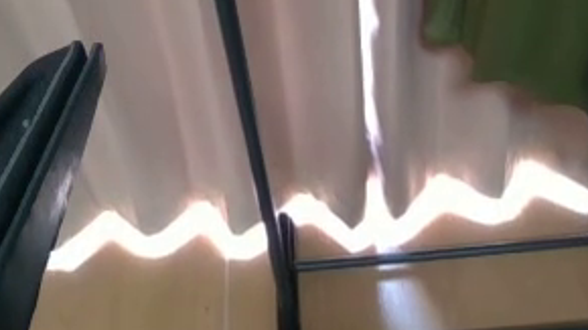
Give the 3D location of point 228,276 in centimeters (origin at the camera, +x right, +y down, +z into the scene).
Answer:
(-12.7, 20.8, 128.4)

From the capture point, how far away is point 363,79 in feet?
3.325

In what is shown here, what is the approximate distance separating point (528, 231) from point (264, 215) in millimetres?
556

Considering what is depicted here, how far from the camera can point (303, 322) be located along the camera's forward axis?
3.887 feet

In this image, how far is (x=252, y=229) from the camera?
1313 mm

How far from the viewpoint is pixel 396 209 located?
1263 millimetres

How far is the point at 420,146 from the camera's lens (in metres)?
1.161

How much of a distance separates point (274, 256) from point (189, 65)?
12.65 inches

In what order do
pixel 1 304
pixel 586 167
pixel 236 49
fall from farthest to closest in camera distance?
pixel 586 167
pixel 236 49
pixel 1 304

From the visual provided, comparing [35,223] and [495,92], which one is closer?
[35,223]

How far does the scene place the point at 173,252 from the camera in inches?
52.36

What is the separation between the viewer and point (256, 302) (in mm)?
1243

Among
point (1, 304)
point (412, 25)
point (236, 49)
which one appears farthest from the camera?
point (412, 25)

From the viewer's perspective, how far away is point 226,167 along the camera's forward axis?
1.177m

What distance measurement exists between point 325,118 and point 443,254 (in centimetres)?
34.2

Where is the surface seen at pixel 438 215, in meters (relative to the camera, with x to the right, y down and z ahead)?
(0.273, 0.094, 1.282)

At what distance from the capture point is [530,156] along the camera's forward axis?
4.014 feet

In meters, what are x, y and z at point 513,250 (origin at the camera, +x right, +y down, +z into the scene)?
(0.392, 0.150, 1.214)

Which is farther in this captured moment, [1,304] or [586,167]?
[586,167]

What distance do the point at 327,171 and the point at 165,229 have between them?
1.176 ft

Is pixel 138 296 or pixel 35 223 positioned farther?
pixel 138 296

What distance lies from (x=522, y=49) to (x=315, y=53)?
0.313m

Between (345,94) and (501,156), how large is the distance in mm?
329
